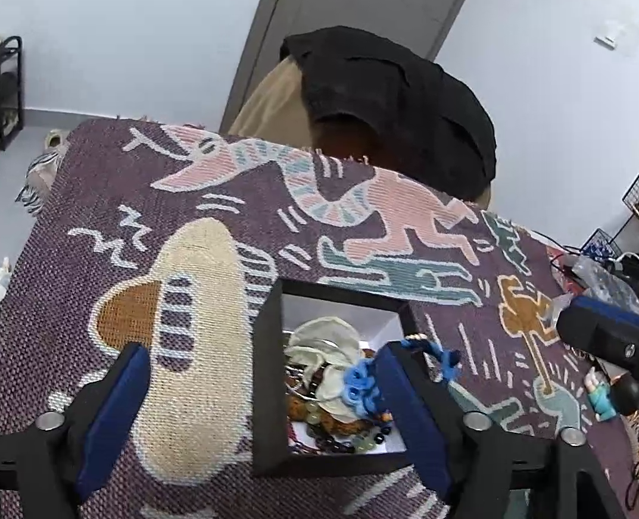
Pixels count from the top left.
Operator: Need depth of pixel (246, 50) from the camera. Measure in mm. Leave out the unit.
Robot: 1384
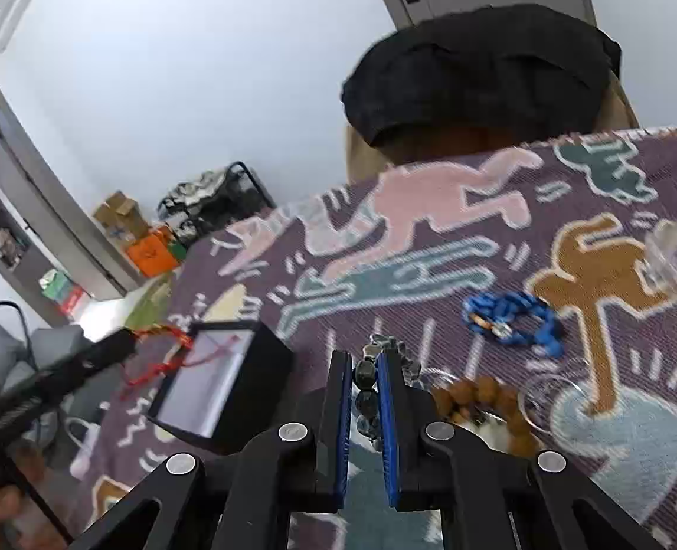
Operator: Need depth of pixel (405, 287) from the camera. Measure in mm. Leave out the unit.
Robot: 344
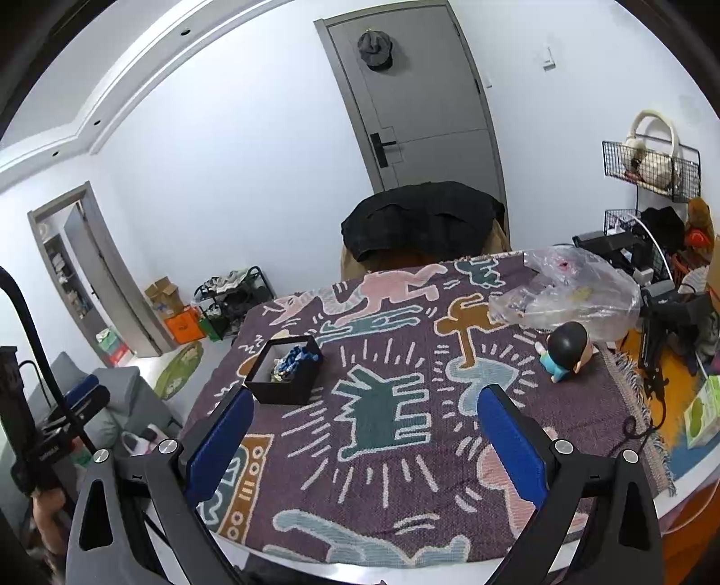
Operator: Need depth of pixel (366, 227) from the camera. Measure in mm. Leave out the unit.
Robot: 823
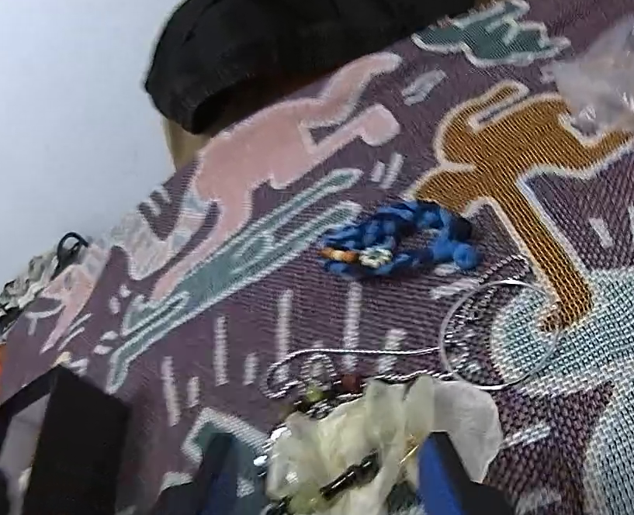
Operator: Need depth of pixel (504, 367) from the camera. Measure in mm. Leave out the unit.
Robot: 171
